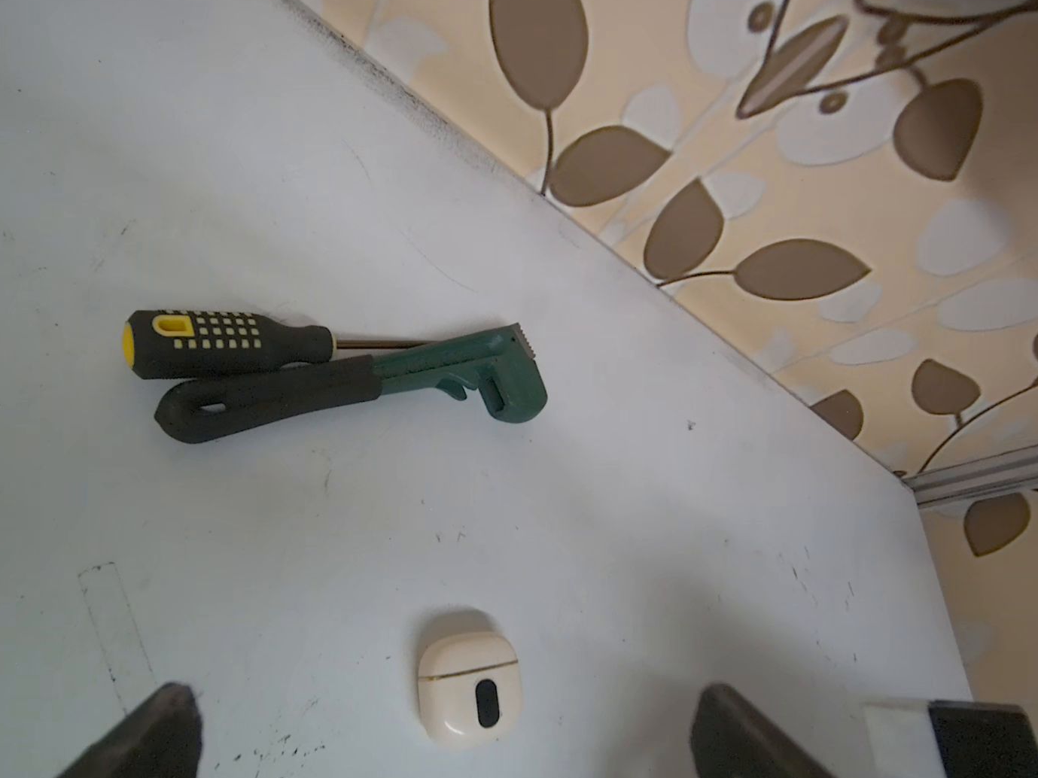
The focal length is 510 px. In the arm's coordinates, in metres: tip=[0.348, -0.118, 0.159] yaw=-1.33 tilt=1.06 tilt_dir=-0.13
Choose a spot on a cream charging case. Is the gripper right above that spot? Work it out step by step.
Cream charging case: at (472, 702)
Going straight down, the gripper lands at: (246, 717)
Gap right in the image ≈ 0.092 m
Gap up in the image ≈ 0.005 m
Image right, in the arm's axes = (cos(yaw), sin(yaw)) = (cos(-1.33), sin(-1.33)) = (0.238, -0.971)
Image up, in the arm's axes = (-sin(yaw), cos(yaw)) = (0.971, 0.238)
Move = gap right × image right + gap up × image up = 0.092 × (0.238, -0.971) + 0.005 × (0.971, 0.238) = (0.027, -0.088) m
Target = tip + move = (0.348, -0.118) + (0.027, -0.088) = (0.375, -0.206) m
Distance to move = √(0.027² + (-0.088)²) = 0.092 m
Lined up (within 0.02 m)? 0.092 ≥ 0.02, so no
